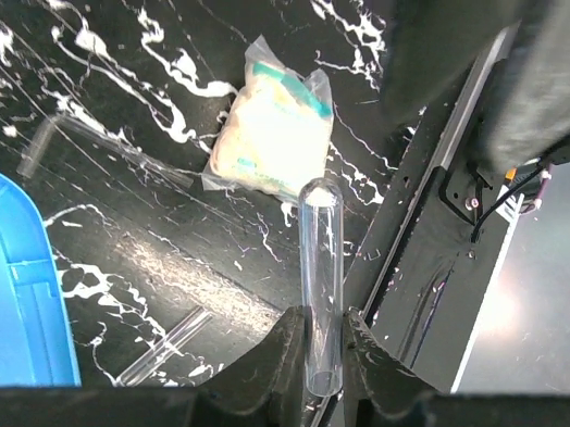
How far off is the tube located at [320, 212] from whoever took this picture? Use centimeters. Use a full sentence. In this image, the depth of the tube located at [320, 212] is roughly 11.0 centimeters.
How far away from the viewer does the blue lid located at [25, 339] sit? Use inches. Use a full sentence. The estimated depth of the blue lid located at [25, 339] from the camera is 9.8 inches.
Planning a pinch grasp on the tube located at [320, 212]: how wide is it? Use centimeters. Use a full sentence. The real width of the tube located at [320, 212] is roughly 1.2 centimeters.
